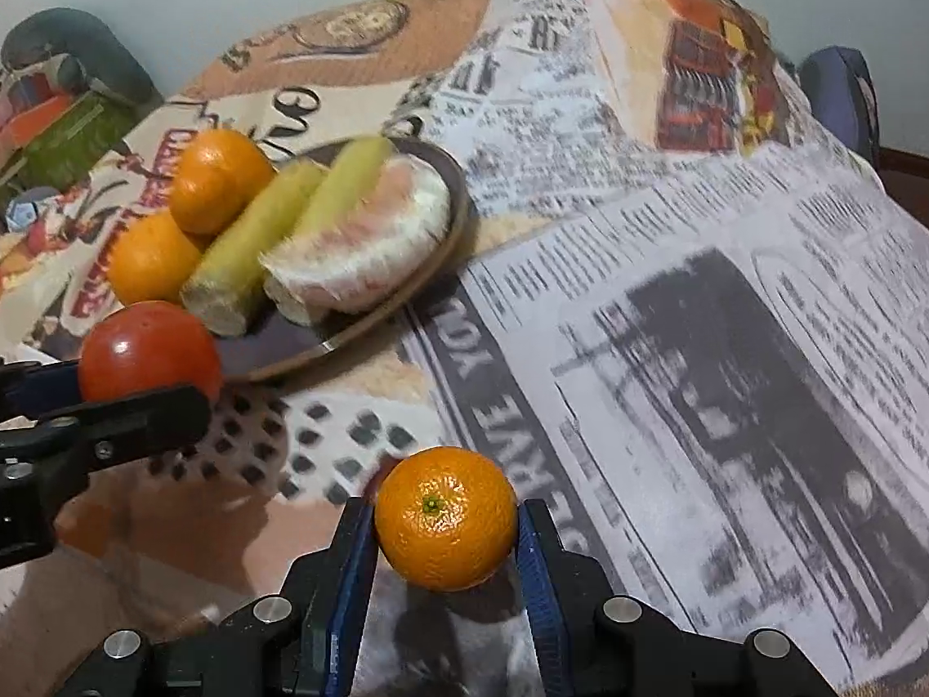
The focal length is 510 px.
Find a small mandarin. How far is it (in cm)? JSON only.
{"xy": [446, 518], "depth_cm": 10.4}
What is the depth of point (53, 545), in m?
0.079
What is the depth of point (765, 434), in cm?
15.0
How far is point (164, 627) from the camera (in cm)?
14.6
